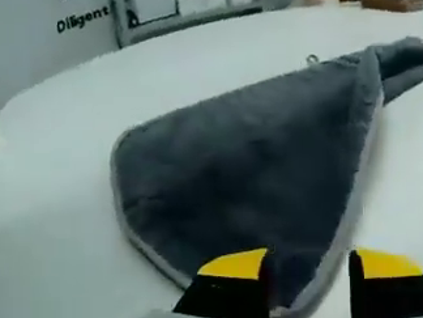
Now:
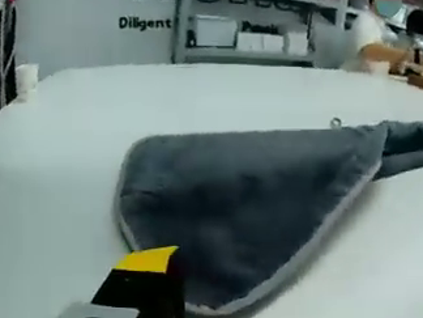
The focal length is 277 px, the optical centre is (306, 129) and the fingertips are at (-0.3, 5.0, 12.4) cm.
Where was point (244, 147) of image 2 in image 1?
[234, 110]
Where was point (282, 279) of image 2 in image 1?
[342, 245]
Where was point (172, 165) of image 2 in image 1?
[168, 154]
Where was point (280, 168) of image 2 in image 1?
[283, 121]
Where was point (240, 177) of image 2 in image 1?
[247, 143]
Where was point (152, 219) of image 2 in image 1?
[170, 225]
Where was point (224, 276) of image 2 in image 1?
[283, 262]
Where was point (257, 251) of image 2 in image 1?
[301, 223]
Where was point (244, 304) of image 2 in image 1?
[316, 288]
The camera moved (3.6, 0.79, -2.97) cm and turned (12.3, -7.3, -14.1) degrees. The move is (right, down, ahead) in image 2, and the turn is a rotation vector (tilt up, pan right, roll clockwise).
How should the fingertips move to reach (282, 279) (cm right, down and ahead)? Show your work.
Match in image 1: (342, 245)
Lens distortion: noticeable, but triangulation still works here
Corrected for the turn = (342, 245) rotated by (-12.3, 7.3, 14.1) degrees = (343, 337)
Parallax in x = 343 - 282 = 61 px
Pixels from centre = 343 - 306 = 37 px
Depth = (focal length · move right - pixels from centre · move ahead) / parallax = (277 · 3.6 - 37 · (-2.97)) / 61 = (997.2 - (-109.89)) / 61 = 1107.09 / 61 = 18.1 cm
Right of the camera ≈ -1.8 cm
Down from the camera ≈ 10.9 cm
Offset = (right, down, depth) - fingertips = (-1.8, 10.9, 18.1) - (-0.3, 5.0, 12.4) = (-1.5, 5.9, 5.7) cm
Would the fingertips close on that exact spot? no
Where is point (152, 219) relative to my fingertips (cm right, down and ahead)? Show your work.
Match in image 1: (170, 225)
Lens distortion: too large to triangulate
Depth by eye ≈ 20.3 cm
Right of the camera ≈ -13.4 cm
Down from the camera ≈ 7.7 cm
Offset = (right, down, depth) - fingertips = (-13.4, 7.7, 20.3) - (-0.3, 5.0, 12.4) = (-13.1, 2.7, 7.9) cm
Would the fingertips close on that exact spot? no
